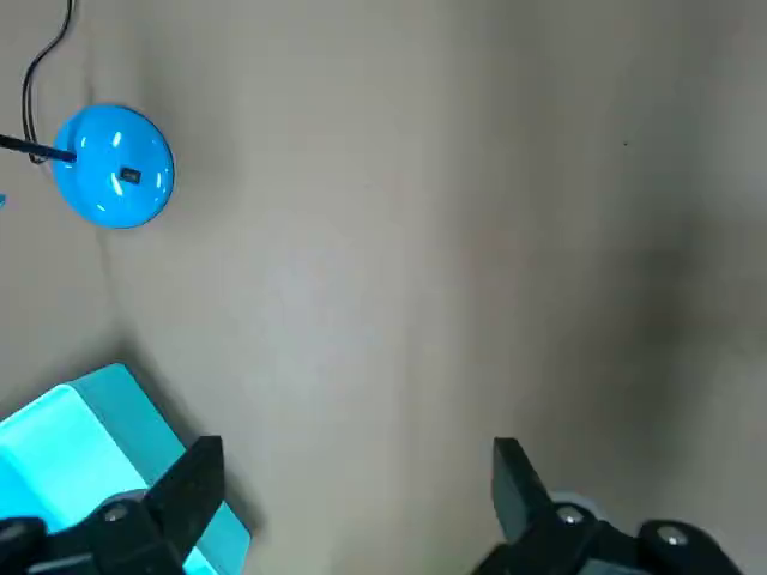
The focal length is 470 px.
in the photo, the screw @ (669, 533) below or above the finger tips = below
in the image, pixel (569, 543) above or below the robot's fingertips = below
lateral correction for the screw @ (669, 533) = right
